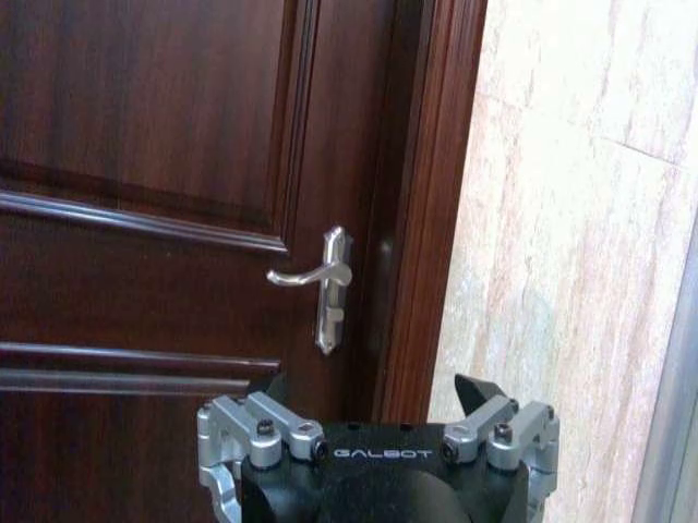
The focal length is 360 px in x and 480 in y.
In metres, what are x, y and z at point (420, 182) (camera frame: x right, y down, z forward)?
(0.082, -0.077, 0.443)

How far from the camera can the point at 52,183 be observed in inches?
16.47

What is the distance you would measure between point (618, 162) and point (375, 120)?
0.389 meters

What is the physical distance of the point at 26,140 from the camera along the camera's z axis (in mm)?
406

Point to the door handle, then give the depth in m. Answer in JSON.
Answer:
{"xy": [320, 278], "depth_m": 0.480}

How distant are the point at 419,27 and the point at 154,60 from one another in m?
0.335

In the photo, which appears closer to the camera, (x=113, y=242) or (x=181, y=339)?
(x=113, y=242)

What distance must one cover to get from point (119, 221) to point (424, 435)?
0.455 m

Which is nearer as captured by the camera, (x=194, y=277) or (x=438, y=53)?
(x=438, y=53)

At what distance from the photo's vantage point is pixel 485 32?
0.460 metres

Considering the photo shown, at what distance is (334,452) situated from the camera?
0.413 feet

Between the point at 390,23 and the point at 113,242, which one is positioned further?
the point at 390,23

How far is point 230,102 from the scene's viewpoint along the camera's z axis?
466mm

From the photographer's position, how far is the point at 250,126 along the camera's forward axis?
477 mm

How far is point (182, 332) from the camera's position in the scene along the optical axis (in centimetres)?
47.8

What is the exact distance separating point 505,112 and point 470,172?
8.1 cm

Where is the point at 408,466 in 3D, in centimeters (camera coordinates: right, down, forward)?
(1.8, 5.3, 12.2)

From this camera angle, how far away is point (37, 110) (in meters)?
0.406
